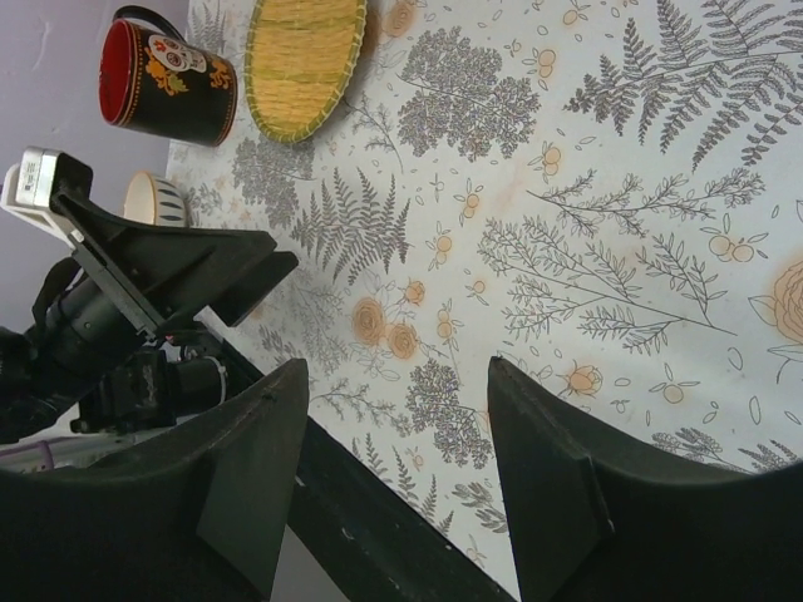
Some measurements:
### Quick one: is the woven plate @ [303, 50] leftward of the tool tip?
yes

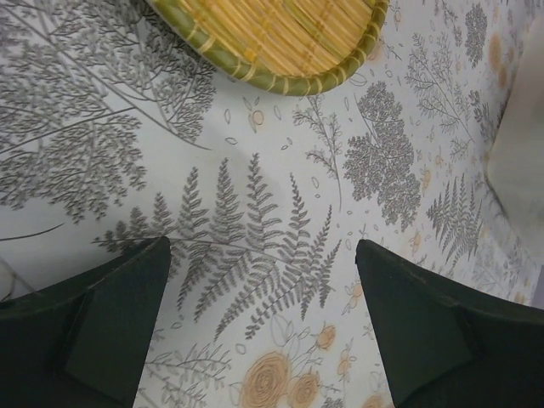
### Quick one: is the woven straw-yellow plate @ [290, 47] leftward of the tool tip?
no

